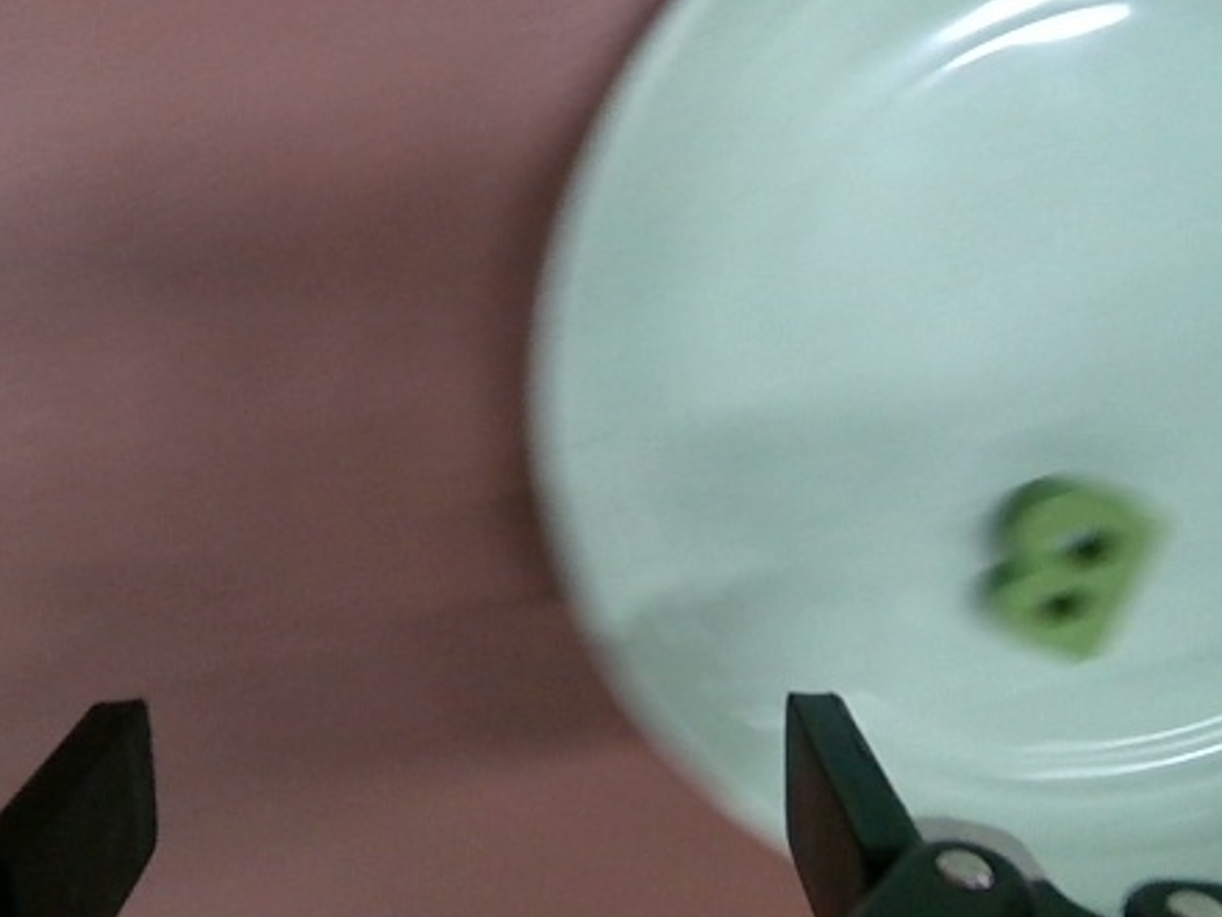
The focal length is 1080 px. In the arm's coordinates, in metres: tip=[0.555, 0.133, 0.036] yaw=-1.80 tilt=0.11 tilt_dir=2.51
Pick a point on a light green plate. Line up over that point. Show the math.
Light green plate: at (1006, 173)
Going straight down, the gripper lands at: (489, 595)
Offset right in the picture ≈ 0.088 m
Offset up in the picture ≈ 0.079 m
Picture right, in the arm's axes = (cos(yaw), sin(yaw)) = (cos(-1.80), sin(-1.80)) = (-0.227, -0.974)
Picture up, in the arm's axes = (-sin(yaw), cos(yaw)) = (0.974, -0.227)
Move = offset right × picture right + offset up × picture up = 0.088 × (-0.227, -0.974) + 0.079 × (0.974, -0.227) = (0.057, -0.104) m
Target = tip + move = (0.555, 0.133) + (0.057, -0.104) = (0.612, 0.029) m
Distance to move = √(0.057² + (-0.104)²) = 0.119 m
Already lined up (within 0.02 m)? 0.119 ≥ 0.02, so no
